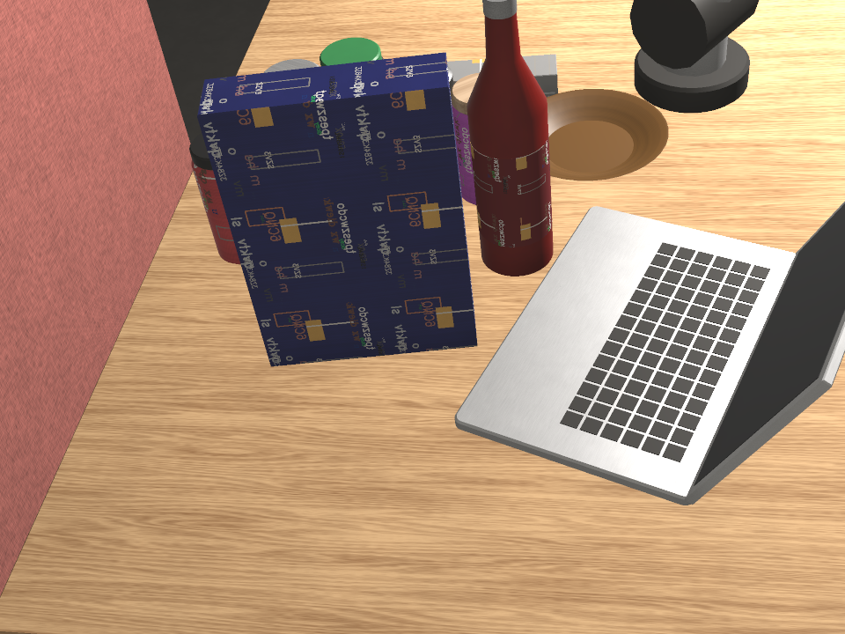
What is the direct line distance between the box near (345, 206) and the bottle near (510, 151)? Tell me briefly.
Looks like 180 millimetres.
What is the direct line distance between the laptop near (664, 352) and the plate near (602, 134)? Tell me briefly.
Looks like 364 millimetres.
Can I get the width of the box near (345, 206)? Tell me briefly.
204 millimetres wide.
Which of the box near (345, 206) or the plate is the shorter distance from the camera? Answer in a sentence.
The box is in front.
